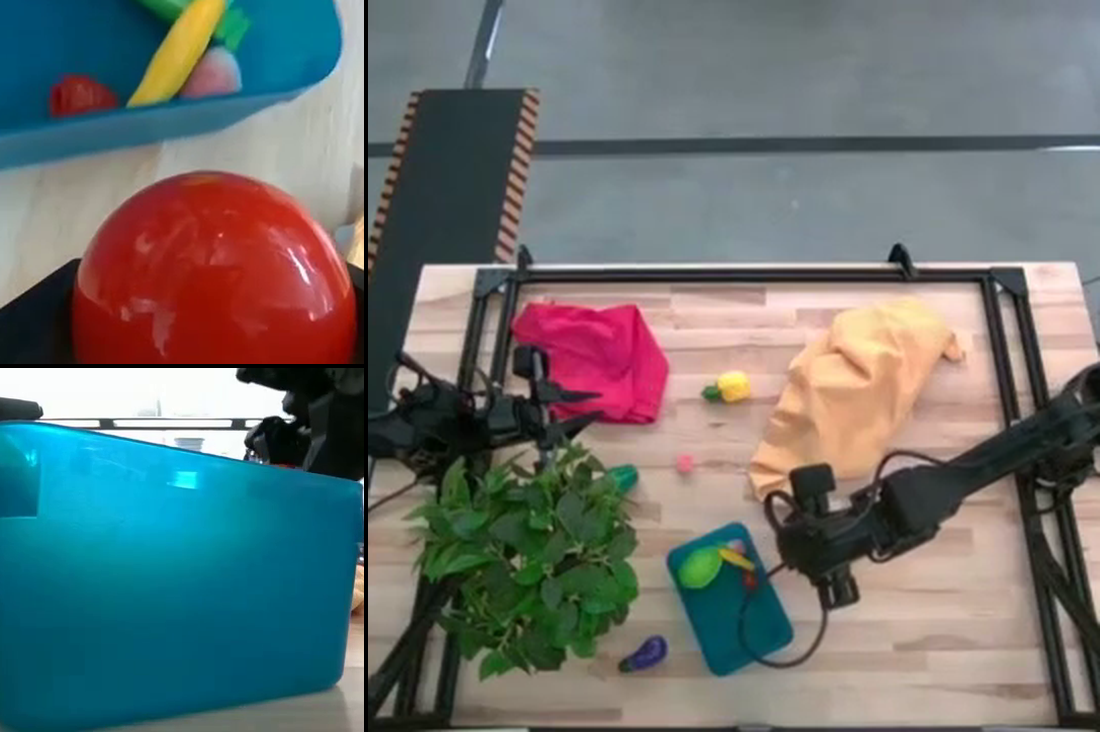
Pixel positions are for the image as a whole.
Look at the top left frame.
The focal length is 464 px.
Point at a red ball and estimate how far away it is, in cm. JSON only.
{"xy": [213, 311], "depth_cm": 7.3}
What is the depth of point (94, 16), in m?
0.194
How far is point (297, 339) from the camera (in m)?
0.074
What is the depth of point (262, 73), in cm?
18.1
